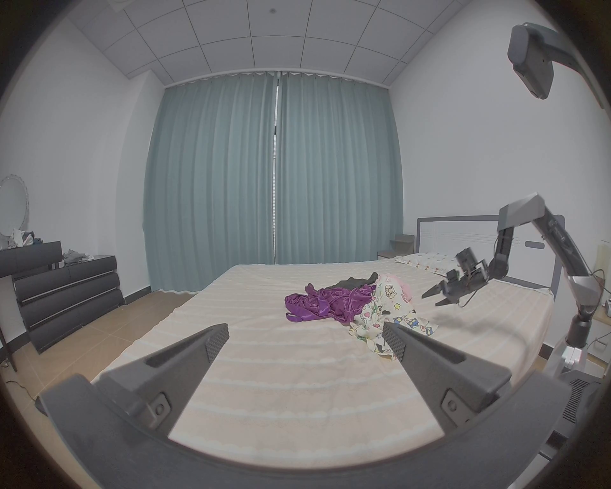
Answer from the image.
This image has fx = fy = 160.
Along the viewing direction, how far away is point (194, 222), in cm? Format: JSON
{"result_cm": 163.6}
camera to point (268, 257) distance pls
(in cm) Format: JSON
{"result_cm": 176.5}
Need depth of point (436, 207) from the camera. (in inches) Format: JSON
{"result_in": 54.6}
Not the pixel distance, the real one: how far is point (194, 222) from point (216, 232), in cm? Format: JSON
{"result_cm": 29.6}
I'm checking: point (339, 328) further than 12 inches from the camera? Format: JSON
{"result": true}
